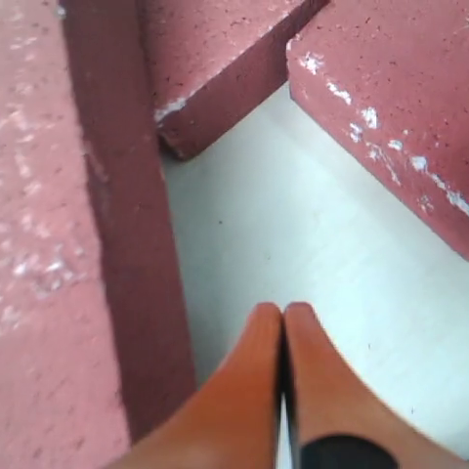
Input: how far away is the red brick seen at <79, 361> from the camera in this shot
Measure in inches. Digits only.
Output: 5.3
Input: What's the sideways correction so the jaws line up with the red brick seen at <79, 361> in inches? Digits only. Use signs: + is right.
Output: -2.2
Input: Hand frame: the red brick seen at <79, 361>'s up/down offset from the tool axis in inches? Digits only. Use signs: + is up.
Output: -0.6
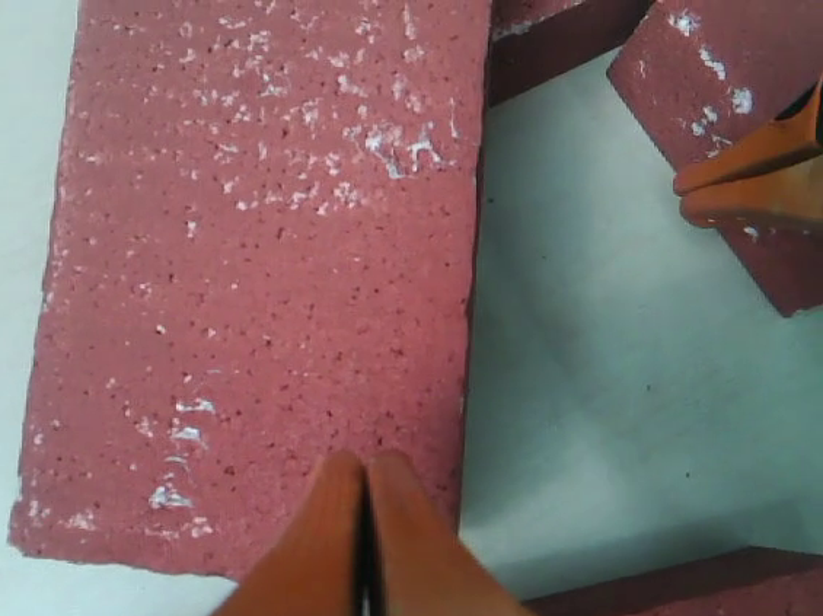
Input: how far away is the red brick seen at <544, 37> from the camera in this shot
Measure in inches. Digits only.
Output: 9.8
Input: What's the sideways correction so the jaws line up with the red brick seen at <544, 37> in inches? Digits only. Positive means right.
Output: 2.5
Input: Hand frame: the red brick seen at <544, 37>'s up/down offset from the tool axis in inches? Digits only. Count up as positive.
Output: 2.9
